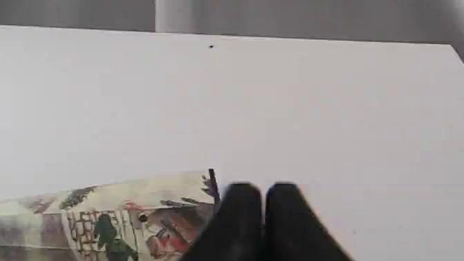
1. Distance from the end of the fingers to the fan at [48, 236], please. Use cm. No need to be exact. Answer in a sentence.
The fingertips are 29 centimetres from the fan at [48, 236].
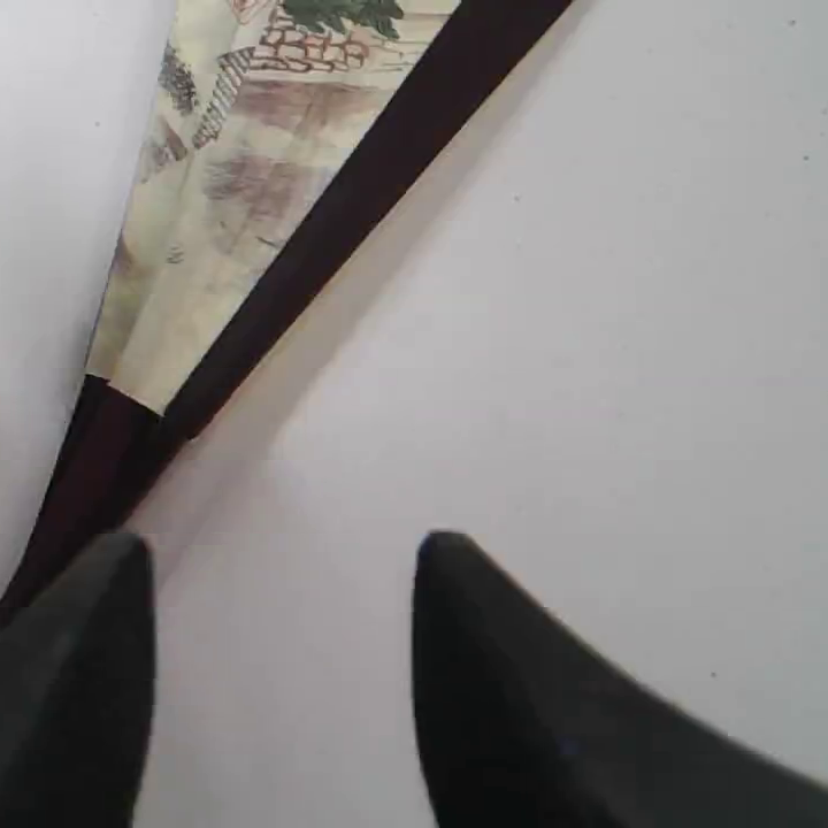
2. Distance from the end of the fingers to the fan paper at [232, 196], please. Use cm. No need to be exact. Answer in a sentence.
The fingertips are 22 centimetres from the fan paper at [232, 196].
